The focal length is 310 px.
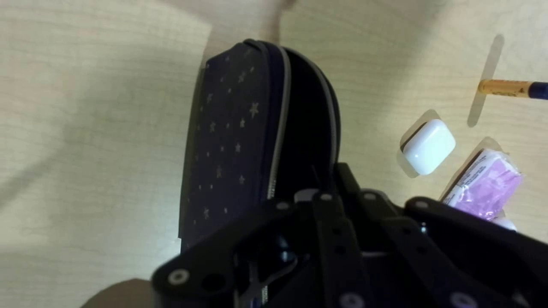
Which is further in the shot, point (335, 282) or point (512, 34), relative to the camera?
point (512, 34)

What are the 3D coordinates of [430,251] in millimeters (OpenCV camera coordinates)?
(43, 27, 88)

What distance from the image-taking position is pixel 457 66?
0.324 m

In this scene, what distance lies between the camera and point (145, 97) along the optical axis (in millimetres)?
244

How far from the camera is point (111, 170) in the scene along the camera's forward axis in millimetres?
250

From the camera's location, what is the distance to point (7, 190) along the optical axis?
23.2 cm

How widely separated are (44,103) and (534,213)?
56.1 centimetres

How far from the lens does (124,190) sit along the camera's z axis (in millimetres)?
257

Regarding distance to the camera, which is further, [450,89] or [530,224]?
[530,224]

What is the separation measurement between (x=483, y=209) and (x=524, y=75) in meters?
0.158

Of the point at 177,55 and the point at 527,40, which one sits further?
the point at 527,40

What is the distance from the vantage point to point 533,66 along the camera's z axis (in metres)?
0.355

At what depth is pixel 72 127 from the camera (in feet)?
0.769

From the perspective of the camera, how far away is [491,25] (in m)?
0.323

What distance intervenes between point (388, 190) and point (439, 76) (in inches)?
5.05

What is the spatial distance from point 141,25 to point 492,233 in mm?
245

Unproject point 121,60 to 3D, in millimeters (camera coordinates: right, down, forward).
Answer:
(-114, -70, 233)
